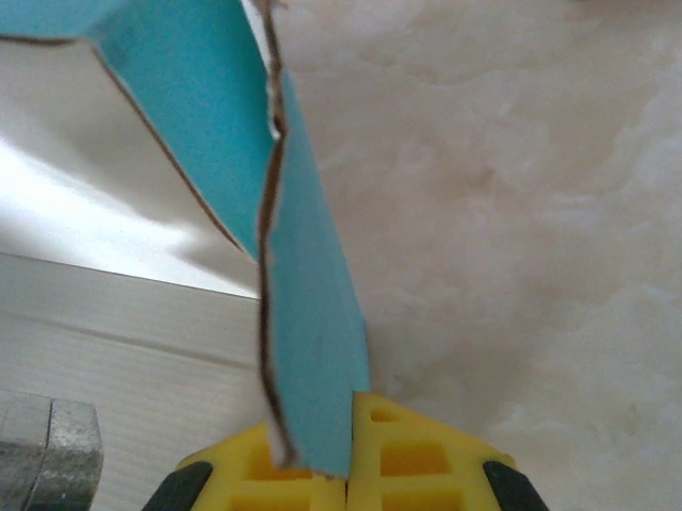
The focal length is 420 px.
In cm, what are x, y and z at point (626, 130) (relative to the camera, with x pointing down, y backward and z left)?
(-4.8, -15.3, -10.5)

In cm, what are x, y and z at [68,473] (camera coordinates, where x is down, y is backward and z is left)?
(3.7, -7.3, 4.8)

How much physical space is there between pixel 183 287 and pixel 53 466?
11.7 cm

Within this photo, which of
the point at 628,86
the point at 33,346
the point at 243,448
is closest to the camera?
the point at 243,448

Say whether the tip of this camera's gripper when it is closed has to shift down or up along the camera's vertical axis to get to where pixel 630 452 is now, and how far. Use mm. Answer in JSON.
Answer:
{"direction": "down", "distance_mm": 24}

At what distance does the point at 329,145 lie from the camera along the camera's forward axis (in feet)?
0.608

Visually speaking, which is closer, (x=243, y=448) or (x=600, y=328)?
(x=243, y=448)

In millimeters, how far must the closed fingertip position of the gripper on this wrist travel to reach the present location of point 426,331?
67

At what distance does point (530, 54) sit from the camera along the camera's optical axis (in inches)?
6.76

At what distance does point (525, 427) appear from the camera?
13.6 centimetres

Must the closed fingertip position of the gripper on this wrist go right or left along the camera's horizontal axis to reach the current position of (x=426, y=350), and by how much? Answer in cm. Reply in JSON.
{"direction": "right", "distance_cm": 3.0}

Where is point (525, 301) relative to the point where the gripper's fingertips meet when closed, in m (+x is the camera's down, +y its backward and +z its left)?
(-0.021, -0.053, -0.064)

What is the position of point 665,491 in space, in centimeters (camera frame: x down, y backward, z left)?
(6.8, -12.2, -9.5)

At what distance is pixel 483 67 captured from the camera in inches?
6.92

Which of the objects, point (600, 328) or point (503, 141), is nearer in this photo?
point (600, 328)

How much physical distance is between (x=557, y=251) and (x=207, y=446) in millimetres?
150

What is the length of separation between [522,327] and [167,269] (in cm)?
14.0

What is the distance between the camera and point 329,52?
0.655ft

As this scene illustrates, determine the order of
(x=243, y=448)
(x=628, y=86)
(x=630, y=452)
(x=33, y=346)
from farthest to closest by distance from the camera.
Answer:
1. (x=33, y=346)
2. (x=628, y=86)
3. (x=630, y=452)
4. (x=243, y=448)

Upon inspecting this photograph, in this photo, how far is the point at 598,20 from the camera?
0.168 meters

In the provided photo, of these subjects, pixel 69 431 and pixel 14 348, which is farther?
pixel 14 348

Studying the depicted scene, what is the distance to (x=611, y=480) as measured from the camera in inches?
4.95

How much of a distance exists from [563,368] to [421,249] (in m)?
0.063

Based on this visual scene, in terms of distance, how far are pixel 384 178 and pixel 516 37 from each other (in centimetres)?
8.3

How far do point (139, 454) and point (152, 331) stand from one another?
0.162 ft

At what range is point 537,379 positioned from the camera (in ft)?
0.455

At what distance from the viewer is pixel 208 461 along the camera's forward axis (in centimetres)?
6.4
